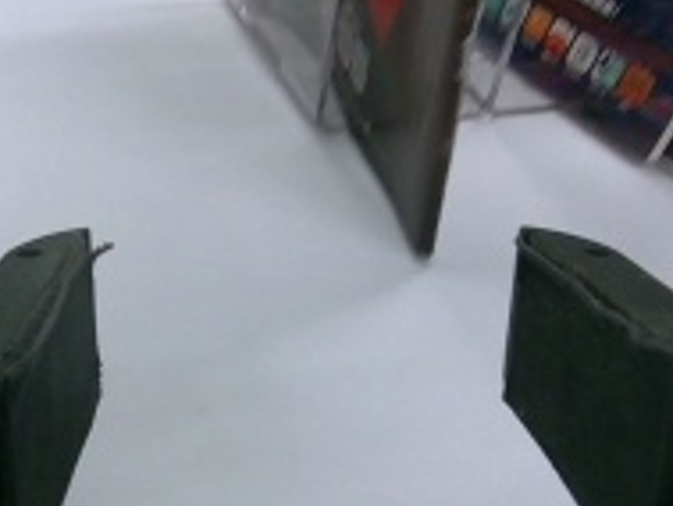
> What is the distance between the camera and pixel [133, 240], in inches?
9.8 in.
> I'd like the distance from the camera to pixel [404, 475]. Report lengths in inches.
7.8 in.
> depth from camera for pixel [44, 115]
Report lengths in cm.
29.5 cm.
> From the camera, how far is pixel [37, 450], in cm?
7.5 cm.
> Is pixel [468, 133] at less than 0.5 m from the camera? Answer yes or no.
Yes.
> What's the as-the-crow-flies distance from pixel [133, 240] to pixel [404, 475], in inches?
4.5 in.
